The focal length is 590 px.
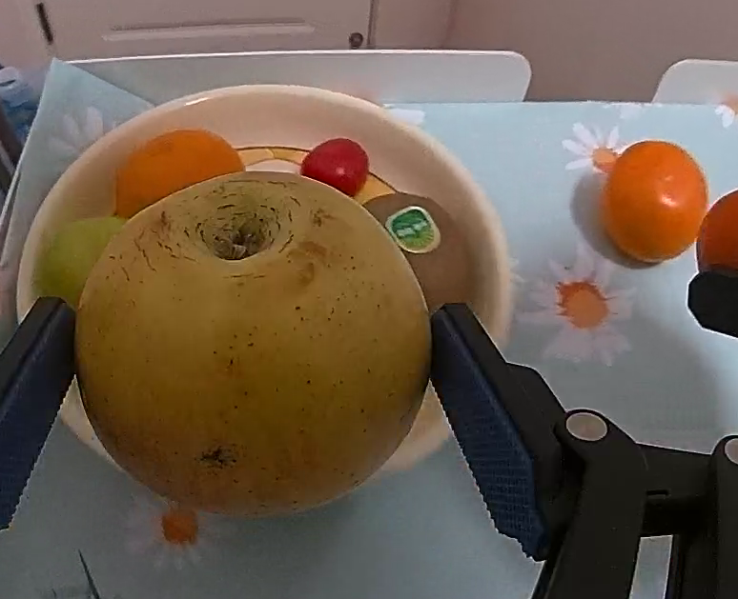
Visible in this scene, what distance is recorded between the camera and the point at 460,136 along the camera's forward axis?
31.5cm

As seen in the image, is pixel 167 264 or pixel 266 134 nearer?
pixel 167 264

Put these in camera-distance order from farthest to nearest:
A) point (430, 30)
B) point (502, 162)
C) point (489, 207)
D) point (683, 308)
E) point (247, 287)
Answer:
point (430, 30) > point (502, 162) > point (683, 308) > point (489, 207) > point (247, 287)

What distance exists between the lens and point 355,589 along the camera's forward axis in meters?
0.20

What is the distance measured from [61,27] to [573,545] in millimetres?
1389

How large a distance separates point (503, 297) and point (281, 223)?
14.8 centimetres

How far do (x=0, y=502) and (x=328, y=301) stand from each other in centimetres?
5.9

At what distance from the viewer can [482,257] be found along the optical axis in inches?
9.59

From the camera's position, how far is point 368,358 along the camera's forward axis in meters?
0.10

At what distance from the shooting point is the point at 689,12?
49.7cm

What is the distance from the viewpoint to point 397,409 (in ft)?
0.34

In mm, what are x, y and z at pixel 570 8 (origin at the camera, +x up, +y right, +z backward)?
(395, 309, -740)

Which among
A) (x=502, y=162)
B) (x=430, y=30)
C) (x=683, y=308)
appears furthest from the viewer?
(x=430, y=30)

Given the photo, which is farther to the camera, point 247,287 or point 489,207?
point 489,207

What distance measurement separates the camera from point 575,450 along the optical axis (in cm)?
8.1

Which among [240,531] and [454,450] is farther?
[454,450]

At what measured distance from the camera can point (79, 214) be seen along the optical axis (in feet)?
0.77

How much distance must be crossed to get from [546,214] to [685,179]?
77 millimetres

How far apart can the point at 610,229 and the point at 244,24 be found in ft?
3.72

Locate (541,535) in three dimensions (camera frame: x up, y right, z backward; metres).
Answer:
(-0.033, 0.024, -0.074)

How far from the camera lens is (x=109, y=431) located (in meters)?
0.09

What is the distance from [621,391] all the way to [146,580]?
0.21 metres

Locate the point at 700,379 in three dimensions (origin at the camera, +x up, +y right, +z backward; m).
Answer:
(-0.049, 0.165, -0.258)
